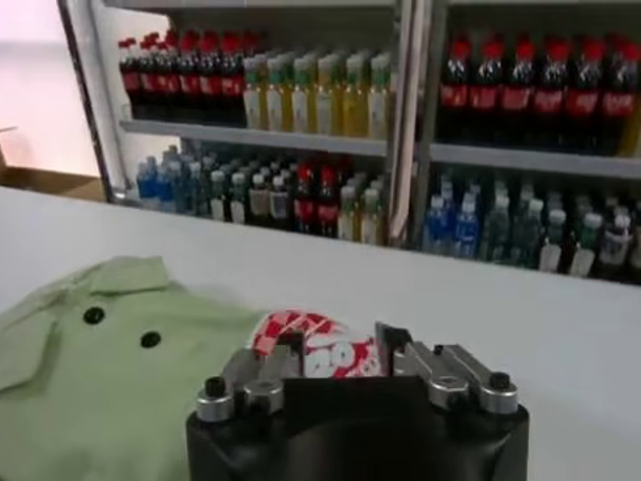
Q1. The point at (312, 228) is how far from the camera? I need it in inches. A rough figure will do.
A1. 52 in.

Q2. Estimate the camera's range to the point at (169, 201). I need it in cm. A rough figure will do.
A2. 148 cm.

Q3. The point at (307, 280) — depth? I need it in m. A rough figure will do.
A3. 0.42 m.

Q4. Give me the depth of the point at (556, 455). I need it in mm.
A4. 252 mm.

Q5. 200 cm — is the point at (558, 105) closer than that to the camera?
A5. Yes.

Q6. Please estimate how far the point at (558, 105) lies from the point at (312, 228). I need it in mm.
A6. 720 mm.

